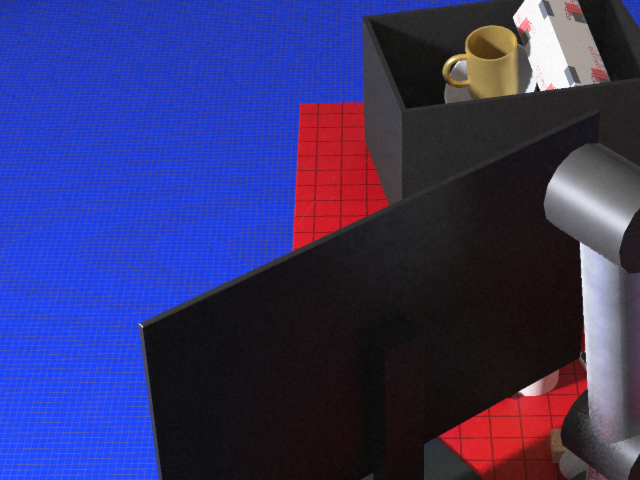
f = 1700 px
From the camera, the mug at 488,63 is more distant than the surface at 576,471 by 0.4 m.
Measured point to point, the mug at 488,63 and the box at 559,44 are 0.1 m apart.
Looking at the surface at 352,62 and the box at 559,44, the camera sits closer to the box at 559,44.
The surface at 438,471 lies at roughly 2.1 m from the camera.
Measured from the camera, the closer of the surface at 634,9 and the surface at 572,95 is the surface at 572,95.
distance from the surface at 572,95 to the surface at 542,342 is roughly 0.4 m
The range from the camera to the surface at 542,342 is 2.0 m.
